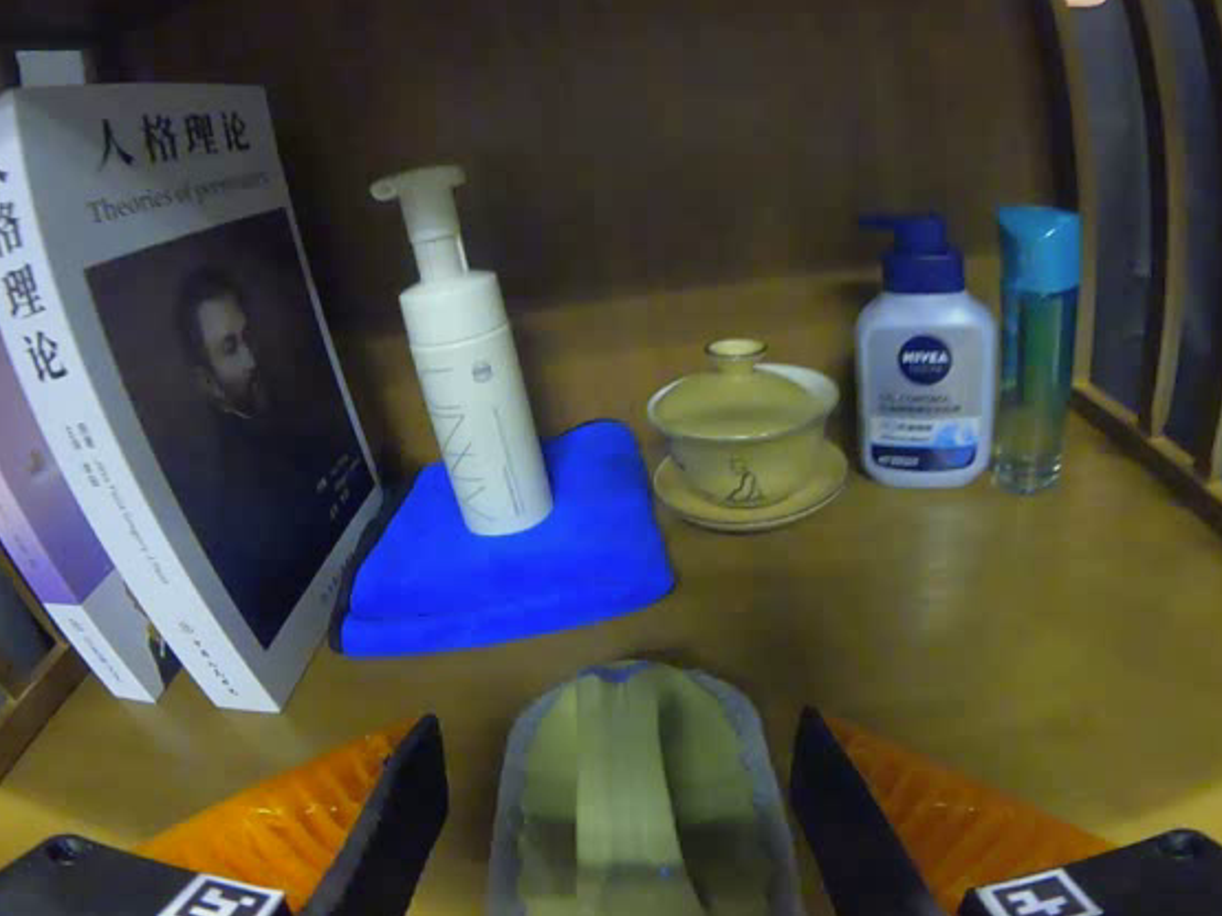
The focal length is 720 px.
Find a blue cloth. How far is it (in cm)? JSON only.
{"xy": [450, 591], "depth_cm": 27.1}
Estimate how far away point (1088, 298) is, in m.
0.330
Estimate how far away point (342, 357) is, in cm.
39.1
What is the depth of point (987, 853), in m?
0.081
